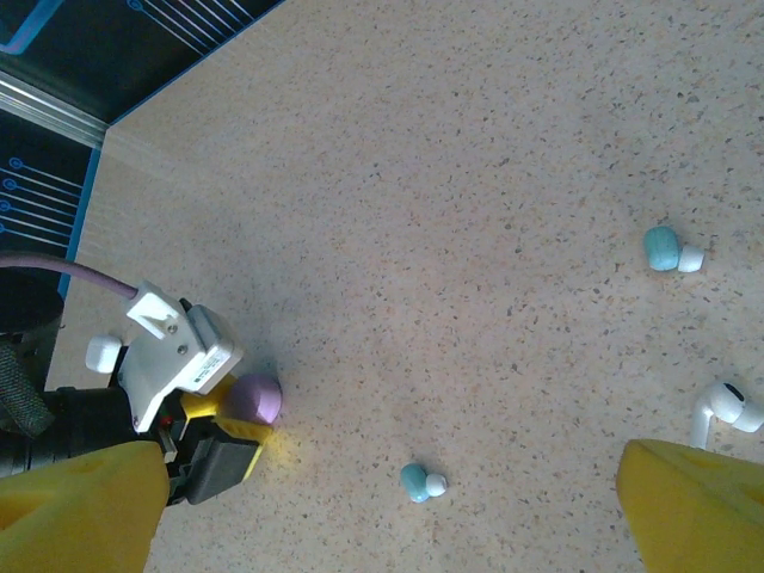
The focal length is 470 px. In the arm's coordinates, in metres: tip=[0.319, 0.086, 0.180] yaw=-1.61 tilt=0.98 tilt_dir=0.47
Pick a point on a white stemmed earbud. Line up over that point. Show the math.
White stemmed earbud: pixel (722, 410)
Spot straight below the gripper: (600, 461)
Offset right in the picture ≈ 0.052 m
Offset up in the picture ≈ 0.019 m
Picture right, in the arm's axes = (cos(yaw), sin(yaw)) = (cos(-1.61), sin(-1.61)) = (-0.039, -0.999)
Picture up, in the arm's axes = (-sin(yaw), cos(yaw)) = (0.999, -0.039)
Move = offset right * picture right + offset up * picture up = 0.052 * (-0.039, -0.999) + 0.019 * (0.999, -0.039) = (0.017, -0.053) m
Target = tip + move = (0.319, 0.086) + (0.017, -0.053) = (0.336, 0.033) m
Distance to move = sqrt(0.017^2 + (-0.053)^2) = 0.056 m
Lined up already (within 0.02 m)? 0.056 >= 0.02, so no
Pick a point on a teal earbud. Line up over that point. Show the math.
Teal earbud: pixel (421, 481)
Spot straight below the gripper: (600, 461)
Offset right in the picture ≈ -0.096 m
Offset up in the picture ≈ -0.010 m
Picture right, in the arm's axes = (cos(yaw), sin(yaw)) = (cos(-1.61), sin(-1.61)) = (-0.039, -0.999)
Picture up, in the arm's axes = (-sin(yaw), cos(yaw)) = (0.999, -0.039)
Move = offset right * picture right + offset up * picture up = -0.096 * (-0.039, -0.999) + (-0.010) * (0.999, -0.039) = (-0.006, 0.096) m
Target = tip + move = (0.319, 0.086) + (-0.006, 0.096) = (0.313, 0.182) m
Distance to move = sqrt((-0.006)^2 + 0.096^2) = 0.096 m
Lined up already (within 0.02 m)? 0.096 >= 0.02, so no
